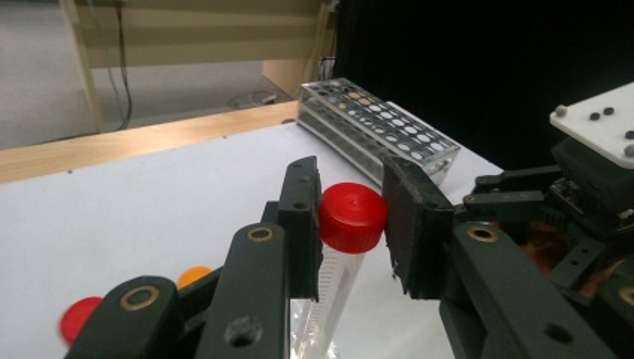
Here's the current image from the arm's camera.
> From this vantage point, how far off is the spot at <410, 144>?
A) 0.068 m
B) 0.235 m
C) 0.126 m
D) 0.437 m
D) 0.437 m
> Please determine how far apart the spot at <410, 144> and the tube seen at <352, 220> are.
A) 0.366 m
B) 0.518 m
A) 0.366 m
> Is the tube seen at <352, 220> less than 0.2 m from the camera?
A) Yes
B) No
A) Yes
